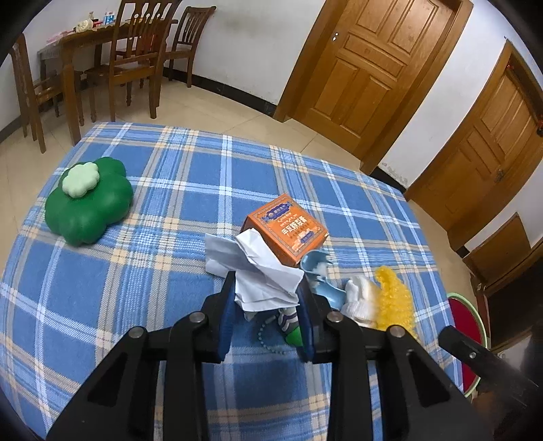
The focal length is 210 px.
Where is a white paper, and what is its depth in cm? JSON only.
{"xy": [266, 285], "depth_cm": 11.3}
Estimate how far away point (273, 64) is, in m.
1.368
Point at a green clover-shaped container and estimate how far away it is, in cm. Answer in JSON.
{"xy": [95, 207], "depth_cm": 12.2}
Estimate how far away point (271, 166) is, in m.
0.259
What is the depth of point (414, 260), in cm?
24.9
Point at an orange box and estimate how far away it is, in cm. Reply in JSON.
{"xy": [289, 230], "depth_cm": 14.3}
